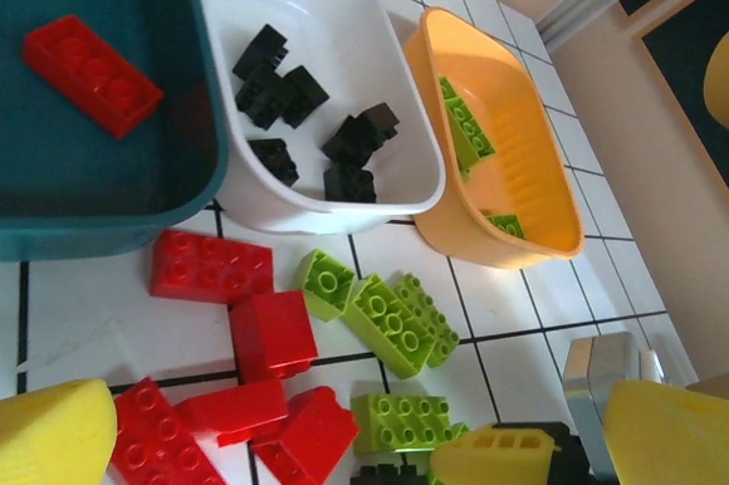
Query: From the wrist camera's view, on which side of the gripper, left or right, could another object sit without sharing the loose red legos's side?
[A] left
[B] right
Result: [B]
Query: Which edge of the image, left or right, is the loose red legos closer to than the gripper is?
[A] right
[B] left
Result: [B]
